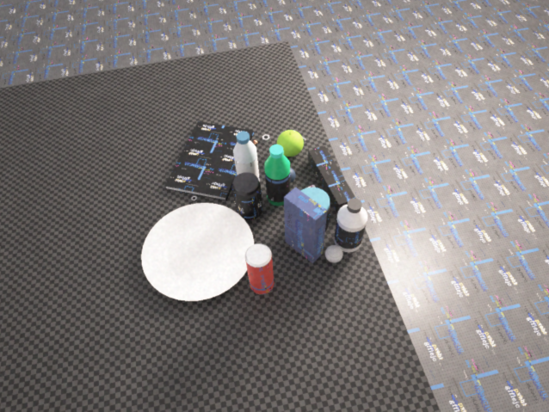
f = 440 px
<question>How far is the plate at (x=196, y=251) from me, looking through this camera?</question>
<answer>around 1.013 m</answer>
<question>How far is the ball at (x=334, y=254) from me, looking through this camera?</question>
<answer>around 0.959 m</answer>
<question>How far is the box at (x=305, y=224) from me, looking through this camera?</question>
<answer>around 0.892 m</answer>
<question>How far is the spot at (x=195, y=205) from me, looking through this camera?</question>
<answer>around 1.070 m</answer>
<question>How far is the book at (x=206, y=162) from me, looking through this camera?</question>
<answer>around 1.162 m</answer>
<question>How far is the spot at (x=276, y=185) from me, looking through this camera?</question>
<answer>around 1.019 m</answer>
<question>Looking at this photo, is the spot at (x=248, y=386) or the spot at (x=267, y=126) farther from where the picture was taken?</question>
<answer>the spot at (x=267, y=126)</answer>
